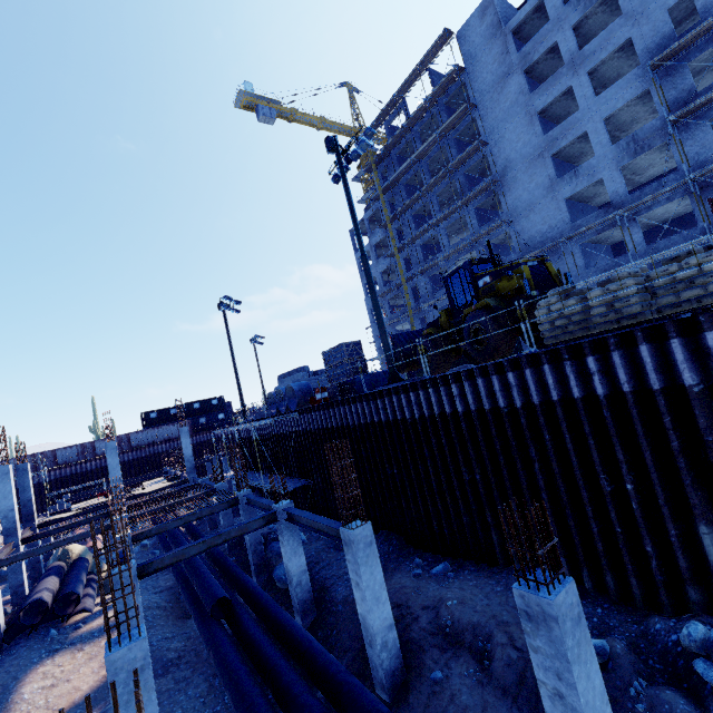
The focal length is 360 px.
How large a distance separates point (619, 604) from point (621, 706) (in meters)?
2.49

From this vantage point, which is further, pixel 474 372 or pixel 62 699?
pixel 62 699

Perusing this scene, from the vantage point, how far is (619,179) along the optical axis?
26.4 m

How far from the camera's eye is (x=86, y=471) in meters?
44.8

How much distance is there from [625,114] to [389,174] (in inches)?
978

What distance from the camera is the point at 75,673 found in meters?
13.2

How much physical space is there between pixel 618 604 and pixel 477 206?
3579 centimetres

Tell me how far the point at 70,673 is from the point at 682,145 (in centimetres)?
4208

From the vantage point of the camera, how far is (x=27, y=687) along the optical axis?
1259 centimetres

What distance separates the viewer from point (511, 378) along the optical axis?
9.58 meters

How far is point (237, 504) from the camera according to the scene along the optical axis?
55.8 ft

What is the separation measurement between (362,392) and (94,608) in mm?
16980

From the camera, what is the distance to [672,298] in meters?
7.51

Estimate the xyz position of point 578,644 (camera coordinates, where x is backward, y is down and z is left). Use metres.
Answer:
(-4.79, 3.87, -2.99)

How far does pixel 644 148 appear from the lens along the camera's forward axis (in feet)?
82.2

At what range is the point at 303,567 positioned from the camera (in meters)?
12.8

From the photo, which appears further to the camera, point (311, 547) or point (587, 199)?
point (587, 199)

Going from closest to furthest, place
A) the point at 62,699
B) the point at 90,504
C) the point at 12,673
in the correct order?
1. the point at 62,699
2. the point at 12,673
3. the point at 90,504

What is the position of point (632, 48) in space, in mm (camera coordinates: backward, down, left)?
(-26594, -22979, -20569)

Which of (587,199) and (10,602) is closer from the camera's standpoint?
(10,602)

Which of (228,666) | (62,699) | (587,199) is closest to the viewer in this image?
(228,666)

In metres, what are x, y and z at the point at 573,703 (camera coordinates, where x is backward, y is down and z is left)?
(-4.66, 4.54, -2.83)

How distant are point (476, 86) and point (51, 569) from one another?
4933 cm
